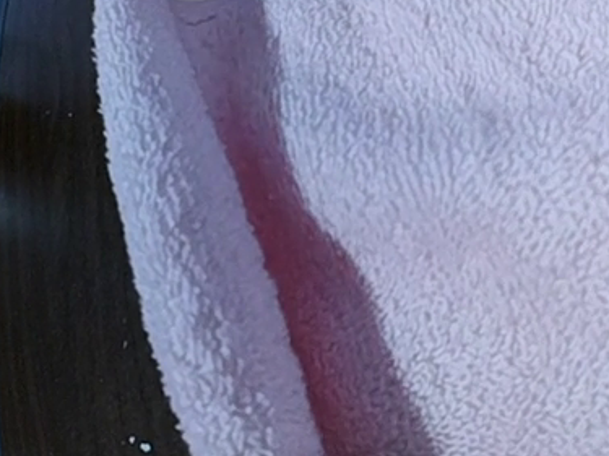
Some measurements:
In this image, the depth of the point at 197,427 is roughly 7cm.
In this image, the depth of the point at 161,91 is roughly 9cm.
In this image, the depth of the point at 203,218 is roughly 8cm.
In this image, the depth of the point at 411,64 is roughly 9cm.
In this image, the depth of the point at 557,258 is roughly 7cm.
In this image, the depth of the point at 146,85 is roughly 9cm.
